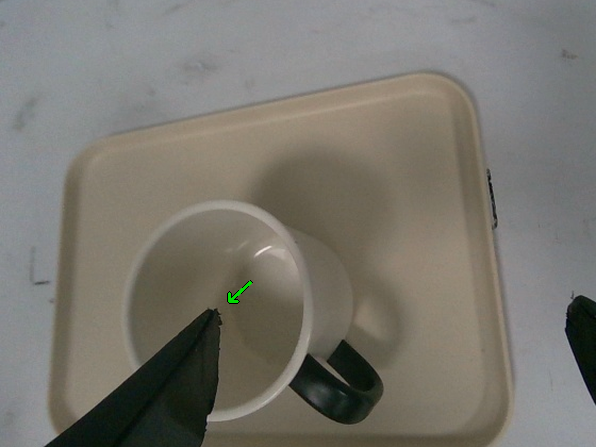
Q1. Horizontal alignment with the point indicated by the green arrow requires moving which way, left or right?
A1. left

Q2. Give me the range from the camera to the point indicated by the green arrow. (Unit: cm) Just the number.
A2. 27.2

